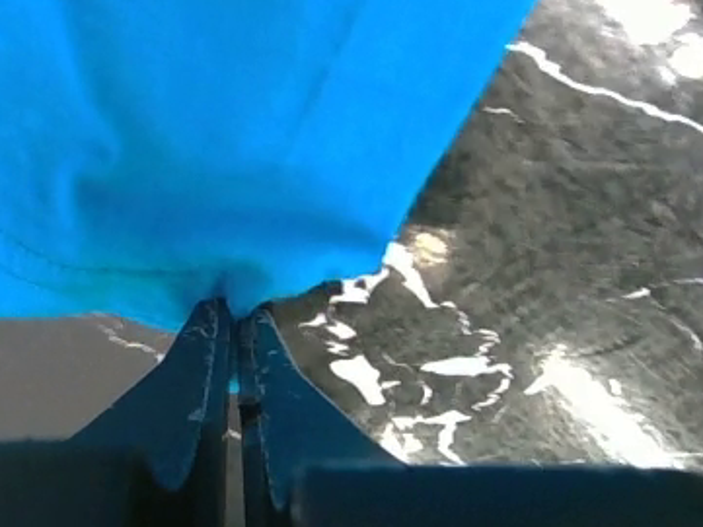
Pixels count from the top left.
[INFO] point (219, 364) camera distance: 11.1 cm
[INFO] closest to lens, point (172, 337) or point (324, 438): point (324, 438)
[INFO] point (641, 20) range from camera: 12.0 cm
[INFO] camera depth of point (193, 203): 13.4 cm
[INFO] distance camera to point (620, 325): 15.2 cm
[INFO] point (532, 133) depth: 13.1 cm
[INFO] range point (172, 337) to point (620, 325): 8.8 cm
